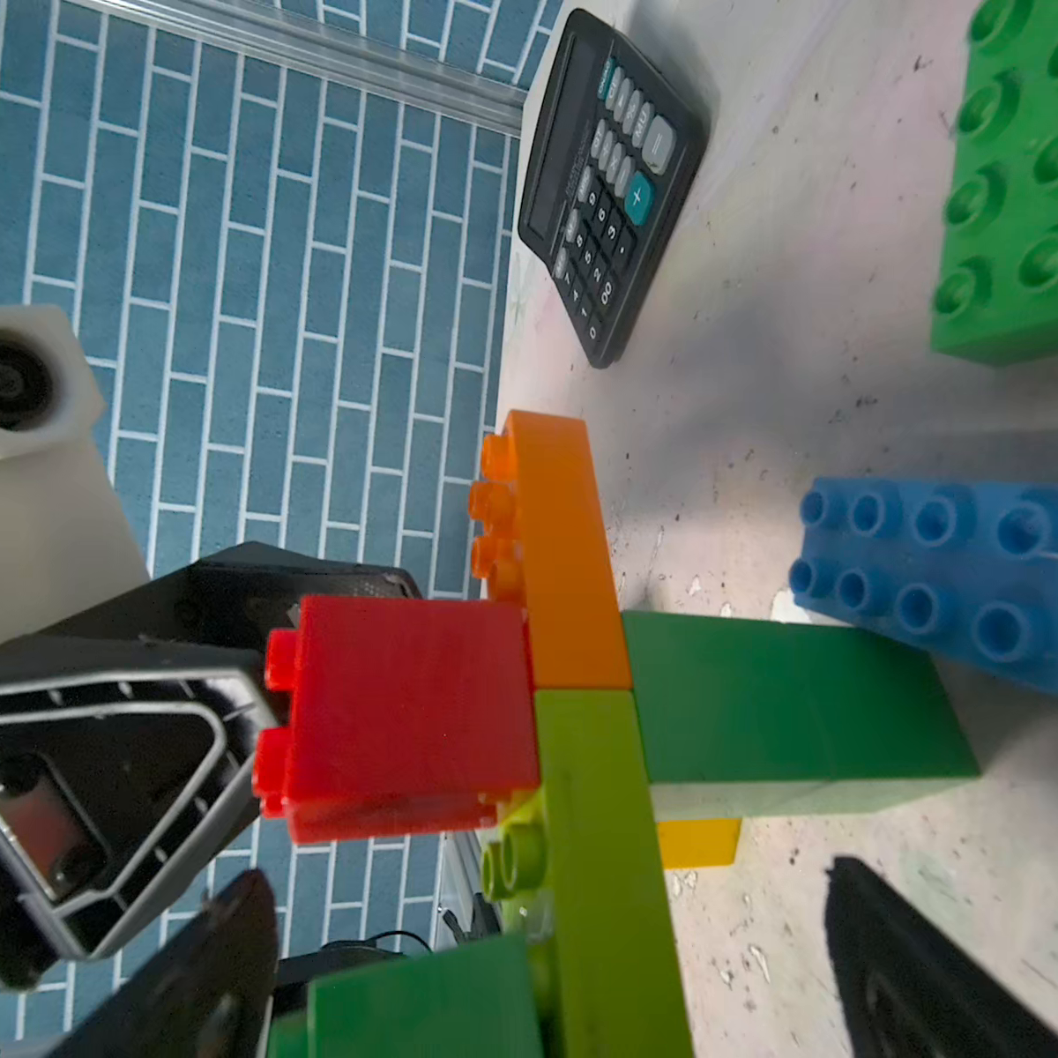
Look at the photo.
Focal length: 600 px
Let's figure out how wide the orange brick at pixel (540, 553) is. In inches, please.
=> I'd estimate 1.2 inches.
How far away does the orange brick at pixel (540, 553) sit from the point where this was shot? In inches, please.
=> 4.8 inches, roughly.
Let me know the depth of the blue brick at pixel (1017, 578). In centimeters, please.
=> Depth: 10.3 centimeters.
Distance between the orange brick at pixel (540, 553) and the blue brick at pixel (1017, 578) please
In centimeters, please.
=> Looks like 8.4 centimeters.
